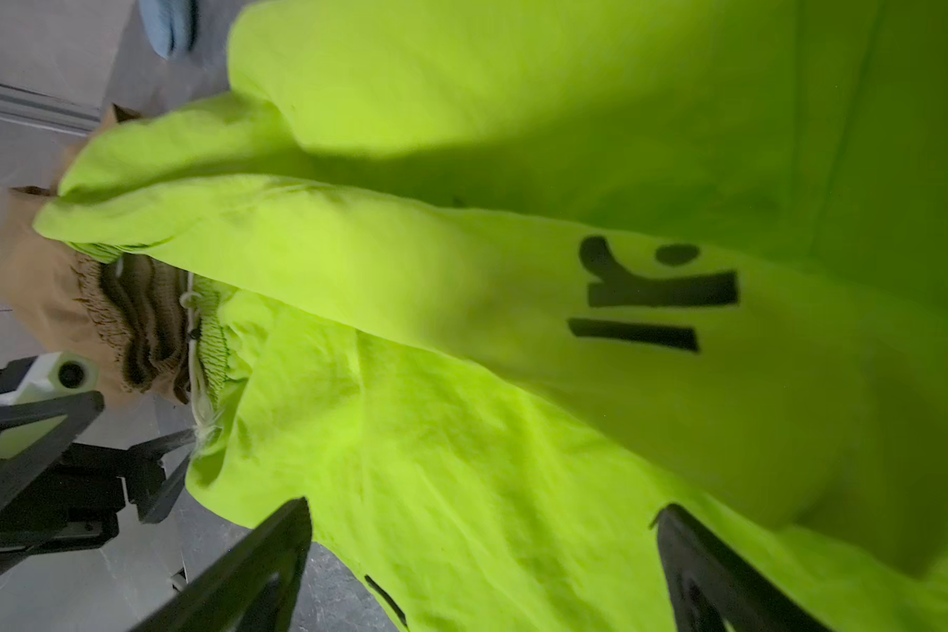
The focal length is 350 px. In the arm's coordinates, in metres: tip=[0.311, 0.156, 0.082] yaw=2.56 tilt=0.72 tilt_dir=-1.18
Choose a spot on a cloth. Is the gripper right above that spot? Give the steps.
Cloth: pixel (644, 117)
Going straight down, the gripper lands at: (570, 435)
Offset right in the picture ≈ 0.028 m
Offset up in the picture ≈ 0.107 m
Picture right, in the arm's axes = (cos(yaw), sin(yaw)) = (cos(2.56), sin(2.56)) = (-0.836, 0.549)
Picture up, in the arm's axes = (-sin(yaw), cos(yaw)) = (-0.549, -0.836)
Move = offset right × picture right + offset up × picture up = 0.028 × (-0.836, 0.549) + 0.107 × (-0.549, -0.836) = (-0.082, -0.074) m
New position = tip + move = (0.311, 0.156) + (-0.082, -0.074) = (0.229, 0.082) m
Distance to move = √((-0.082)² + (-0.074)²) = 0.110 m
Lined up (within 0.02 m)? 0.110 ≥ 0.02, so no
